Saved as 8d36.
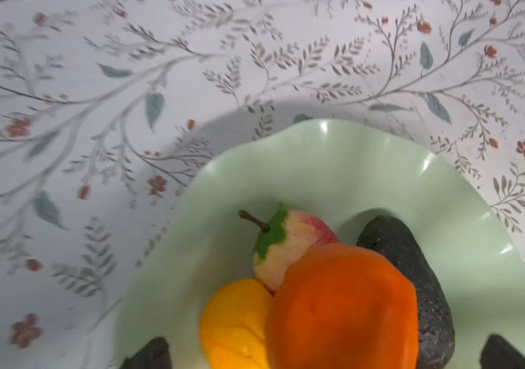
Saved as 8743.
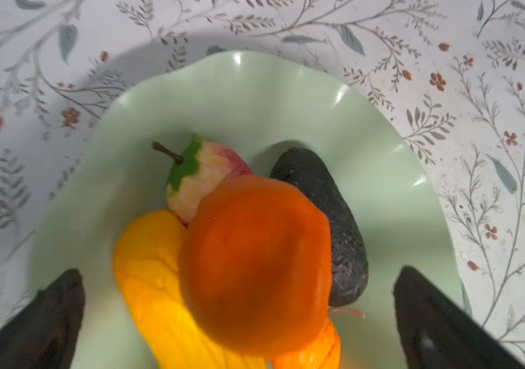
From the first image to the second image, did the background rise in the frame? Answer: Yes
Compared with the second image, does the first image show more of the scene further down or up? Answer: Up
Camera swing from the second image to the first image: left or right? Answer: Left
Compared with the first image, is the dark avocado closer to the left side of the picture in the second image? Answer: Yes
